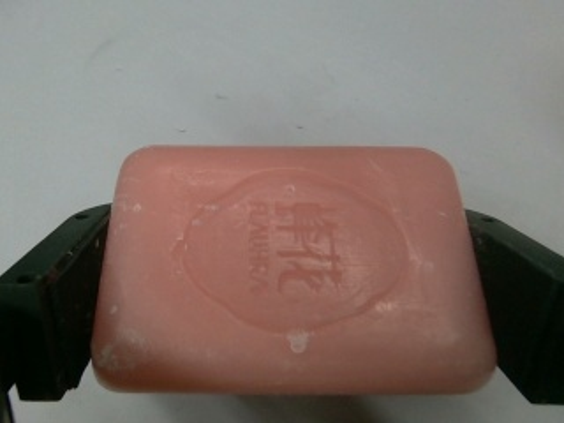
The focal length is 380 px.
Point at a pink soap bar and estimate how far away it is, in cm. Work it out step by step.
Location: (291, 284)
Opposite edges: (103, 270), (476, 270)
Size in pixels = 476 - 103 = 373 px
Real size ~ 7.6 cm
Depth = focal length * real size / size in pixels = 380 * 7.6 / 373 = 7.7 cm
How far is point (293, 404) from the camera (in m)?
0.109
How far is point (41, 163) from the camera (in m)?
0.158
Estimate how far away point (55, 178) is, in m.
0.154
